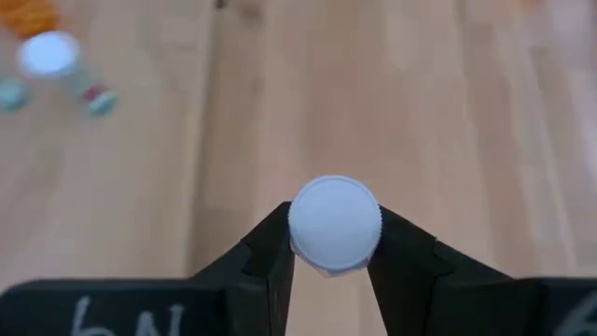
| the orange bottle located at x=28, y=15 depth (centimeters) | 22.1 |
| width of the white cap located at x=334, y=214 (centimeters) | 2.6 |
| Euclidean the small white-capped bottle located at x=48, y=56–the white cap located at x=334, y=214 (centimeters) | 19.2 |
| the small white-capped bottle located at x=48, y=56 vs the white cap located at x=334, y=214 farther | small white-capped bottle |
